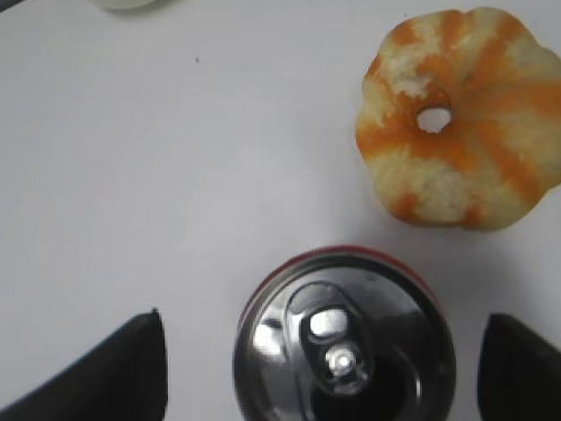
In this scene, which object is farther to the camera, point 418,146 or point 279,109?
point 279,109

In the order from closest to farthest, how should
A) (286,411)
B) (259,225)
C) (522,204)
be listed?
1. (286,411)
2. (522,204)
3. (259,225)

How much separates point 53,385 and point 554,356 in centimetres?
8.4

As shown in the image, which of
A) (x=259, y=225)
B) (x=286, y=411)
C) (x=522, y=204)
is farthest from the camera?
(x=259, y=225)

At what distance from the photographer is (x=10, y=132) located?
0.992 feet

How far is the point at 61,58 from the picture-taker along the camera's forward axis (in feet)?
0.992

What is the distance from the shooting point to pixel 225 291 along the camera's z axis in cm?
28.6

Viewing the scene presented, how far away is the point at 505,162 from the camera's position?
0.737 ft

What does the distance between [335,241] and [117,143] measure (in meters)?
0.126

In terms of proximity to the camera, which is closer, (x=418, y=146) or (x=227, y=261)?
(x=418, y=146)

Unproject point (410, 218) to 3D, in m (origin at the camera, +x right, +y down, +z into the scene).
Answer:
(0.058, 0.004, 0.245)

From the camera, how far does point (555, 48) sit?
0.275 metres

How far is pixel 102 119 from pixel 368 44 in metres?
0.146

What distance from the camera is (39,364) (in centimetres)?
29.3

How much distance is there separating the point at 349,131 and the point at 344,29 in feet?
0.177

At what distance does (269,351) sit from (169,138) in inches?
7.53

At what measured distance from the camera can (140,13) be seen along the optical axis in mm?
300

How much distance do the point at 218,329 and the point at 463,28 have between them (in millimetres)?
185

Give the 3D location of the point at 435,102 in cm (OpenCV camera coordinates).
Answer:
(7.1, -5.0, 24.9)

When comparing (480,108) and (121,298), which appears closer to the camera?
(480,108)

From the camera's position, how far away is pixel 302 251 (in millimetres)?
284

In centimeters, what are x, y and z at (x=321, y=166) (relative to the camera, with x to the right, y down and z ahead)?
(2.2, -2.3, 28.4)

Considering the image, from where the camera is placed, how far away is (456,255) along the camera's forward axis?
27.6 centimetres
